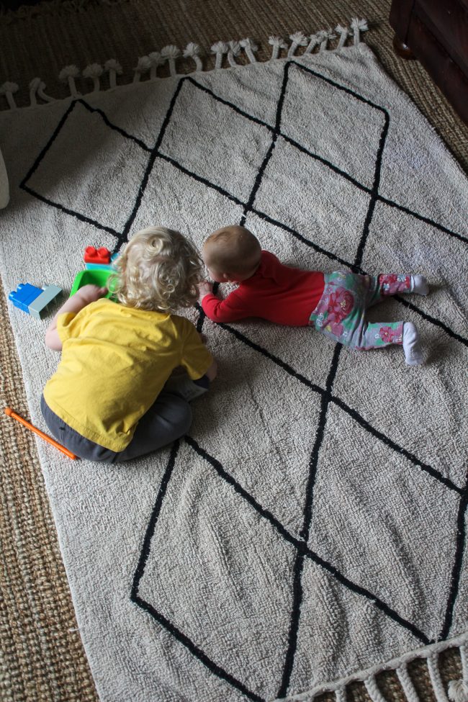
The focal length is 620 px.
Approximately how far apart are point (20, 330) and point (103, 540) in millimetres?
462

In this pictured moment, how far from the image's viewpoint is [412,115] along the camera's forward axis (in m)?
1.58

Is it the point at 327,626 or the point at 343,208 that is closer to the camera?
the point at 327,626

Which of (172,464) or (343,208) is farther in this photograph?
(343,208)

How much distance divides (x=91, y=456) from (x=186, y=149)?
0.81 meters

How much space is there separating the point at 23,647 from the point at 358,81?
4.95ft

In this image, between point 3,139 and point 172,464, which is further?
point 3,139

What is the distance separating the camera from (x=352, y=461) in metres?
1.10

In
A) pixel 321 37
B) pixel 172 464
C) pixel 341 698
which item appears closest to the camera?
pixel 341 698

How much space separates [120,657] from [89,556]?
16 cm

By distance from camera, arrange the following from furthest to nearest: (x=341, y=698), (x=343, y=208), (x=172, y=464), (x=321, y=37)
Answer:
(x=321, y=37)
(x=343, y=208)
(x=172, y=464)
(x=341, y=698)

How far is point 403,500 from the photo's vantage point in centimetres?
107

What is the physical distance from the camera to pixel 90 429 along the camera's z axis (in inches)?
40.0

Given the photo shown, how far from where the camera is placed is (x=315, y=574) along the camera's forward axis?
100cm

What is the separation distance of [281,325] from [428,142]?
2.18 feet

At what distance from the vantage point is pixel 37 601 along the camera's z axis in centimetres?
98

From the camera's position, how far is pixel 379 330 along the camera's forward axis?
119cm

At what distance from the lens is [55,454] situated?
43.1 inches

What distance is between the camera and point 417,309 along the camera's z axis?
1.28 metres

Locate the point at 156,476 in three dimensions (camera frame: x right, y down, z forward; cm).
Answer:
(-14, 22, 108)

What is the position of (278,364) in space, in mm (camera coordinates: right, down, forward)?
(87, 27, 1208)

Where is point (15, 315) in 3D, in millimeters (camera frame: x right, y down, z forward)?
(-444, -73, 1253)

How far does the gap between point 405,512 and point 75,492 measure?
1.85ft
